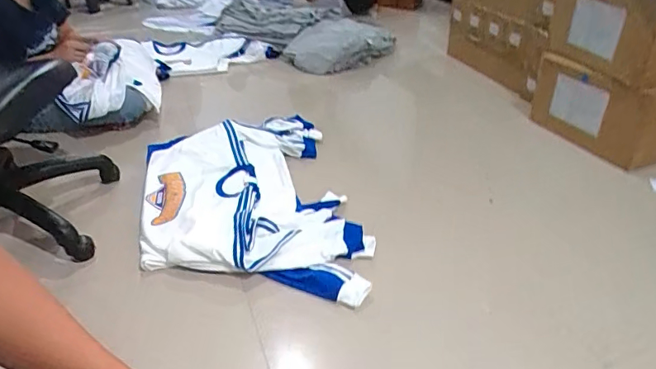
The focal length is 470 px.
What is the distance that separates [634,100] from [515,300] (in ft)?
2.241

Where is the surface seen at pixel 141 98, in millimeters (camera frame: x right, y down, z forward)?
(-716, -330, 1804)

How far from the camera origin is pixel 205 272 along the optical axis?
110.3 centimetres

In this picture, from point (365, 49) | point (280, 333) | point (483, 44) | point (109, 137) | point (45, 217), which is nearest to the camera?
point (280, 333)

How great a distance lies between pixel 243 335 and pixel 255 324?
0.036 meters

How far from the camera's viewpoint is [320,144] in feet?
5.232

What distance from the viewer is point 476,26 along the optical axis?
76.40 inches

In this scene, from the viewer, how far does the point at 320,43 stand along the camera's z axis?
247.3 centimetres

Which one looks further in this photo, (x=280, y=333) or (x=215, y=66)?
(x=215, y=66)

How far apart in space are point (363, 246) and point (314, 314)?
0.223m

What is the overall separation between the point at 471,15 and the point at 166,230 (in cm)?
140.7

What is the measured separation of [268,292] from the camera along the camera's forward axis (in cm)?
107.4

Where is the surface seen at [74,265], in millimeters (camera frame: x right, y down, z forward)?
(-616, 197, 1143)

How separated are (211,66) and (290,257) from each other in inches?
62.51

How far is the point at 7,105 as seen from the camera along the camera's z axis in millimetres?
1661

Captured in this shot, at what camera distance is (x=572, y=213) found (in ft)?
4.701

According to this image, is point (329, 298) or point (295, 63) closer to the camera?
point (329, 298)

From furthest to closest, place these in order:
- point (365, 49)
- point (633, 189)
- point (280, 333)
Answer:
point (365, 49) → point (633, 189) → point (280, 333)

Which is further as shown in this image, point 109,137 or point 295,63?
point 295,63

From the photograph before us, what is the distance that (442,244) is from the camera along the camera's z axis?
1419 mm

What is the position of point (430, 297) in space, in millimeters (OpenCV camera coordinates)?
(280, 311, 1293)

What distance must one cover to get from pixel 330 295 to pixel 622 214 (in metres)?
0.919

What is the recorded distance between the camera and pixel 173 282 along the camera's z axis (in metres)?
1.112
